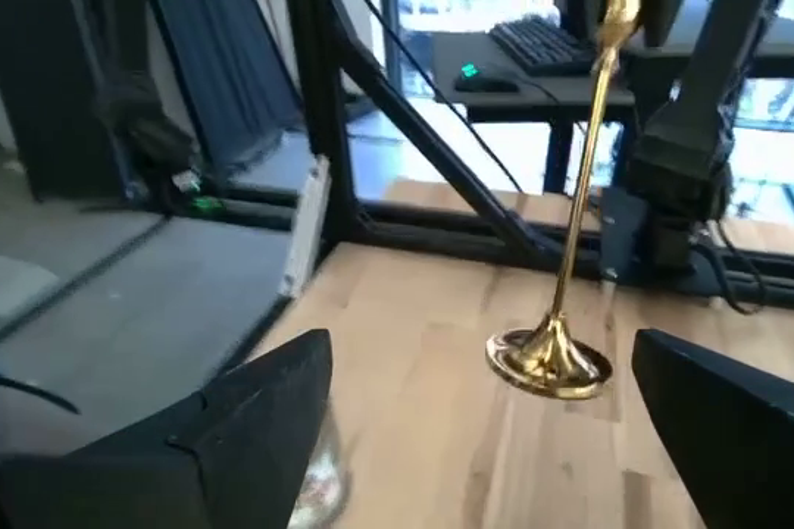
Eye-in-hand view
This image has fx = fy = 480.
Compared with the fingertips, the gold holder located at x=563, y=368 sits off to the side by 44 mm to the right.
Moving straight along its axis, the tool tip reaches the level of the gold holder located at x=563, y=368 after 98 mm.
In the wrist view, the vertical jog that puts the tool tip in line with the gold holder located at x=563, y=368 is 69 mm down.
